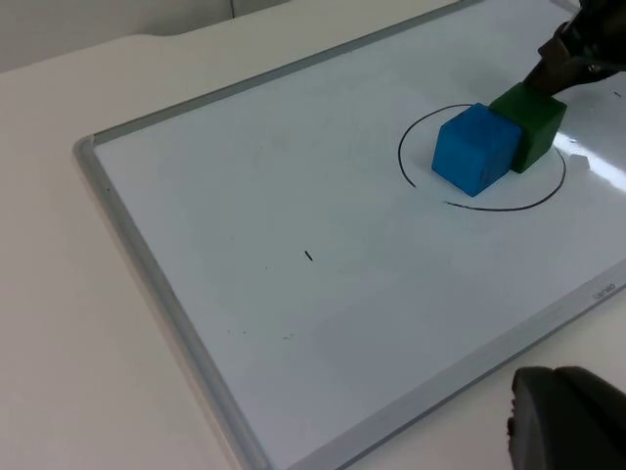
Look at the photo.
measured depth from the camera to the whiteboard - 45.4 centimeters
